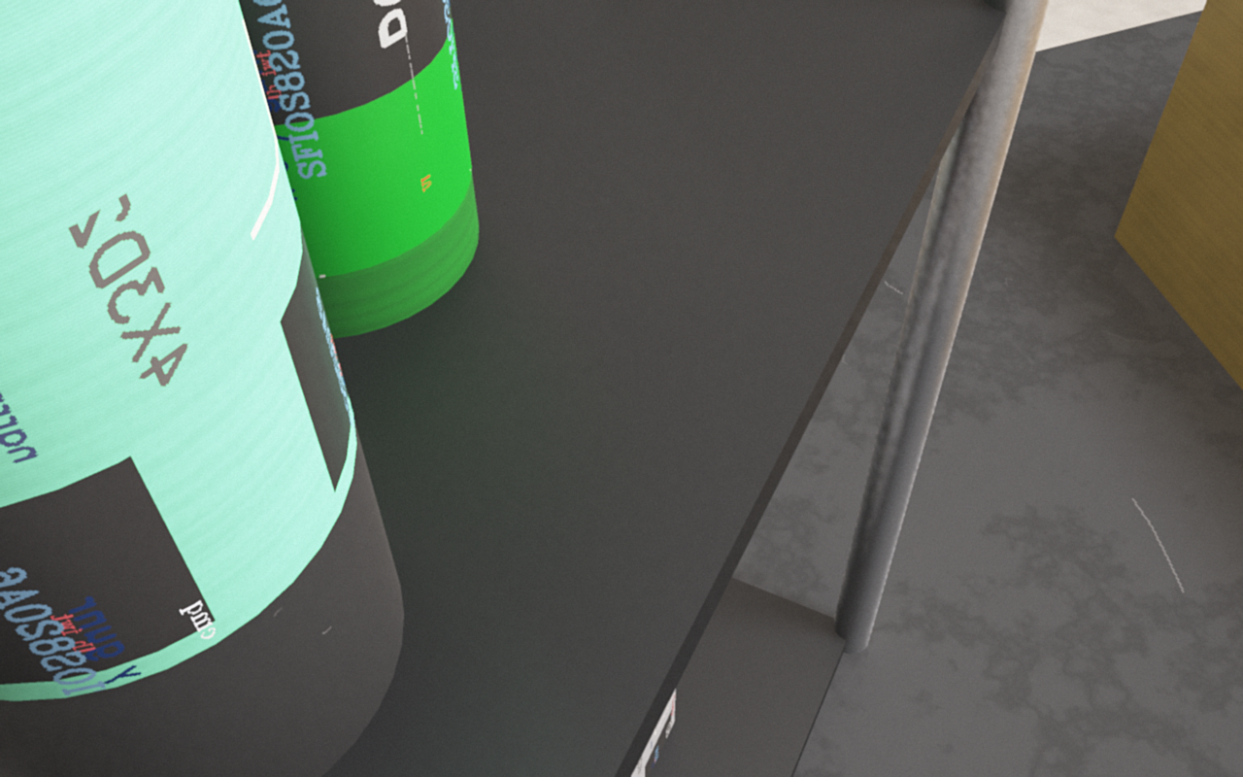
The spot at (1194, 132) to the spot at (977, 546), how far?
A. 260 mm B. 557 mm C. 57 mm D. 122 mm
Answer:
A. 260 mm
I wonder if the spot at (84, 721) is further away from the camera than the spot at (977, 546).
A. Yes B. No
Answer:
B. No
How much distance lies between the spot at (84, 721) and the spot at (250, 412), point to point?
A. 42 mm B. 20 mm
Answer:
A. 42 mm
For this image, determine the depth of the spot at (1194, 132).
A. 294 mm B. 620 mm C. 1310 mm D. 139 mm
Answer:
B. 620 mm
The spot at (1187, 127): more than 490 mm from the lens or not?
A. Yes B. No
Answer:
A. Yes
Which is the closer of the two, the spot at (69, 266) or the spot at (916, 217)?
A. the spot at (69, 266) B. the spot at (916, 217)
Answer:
A. the spot at (69, 266)
